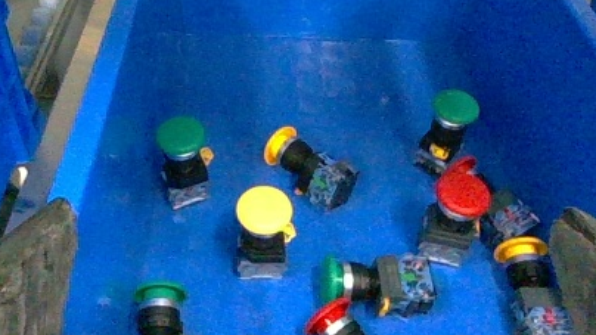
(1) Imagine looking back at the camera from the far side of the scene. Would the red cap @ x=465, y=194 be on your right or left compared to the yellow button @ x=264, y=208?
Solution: left
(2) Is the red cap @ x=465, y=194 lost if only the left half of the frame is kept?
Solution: yes
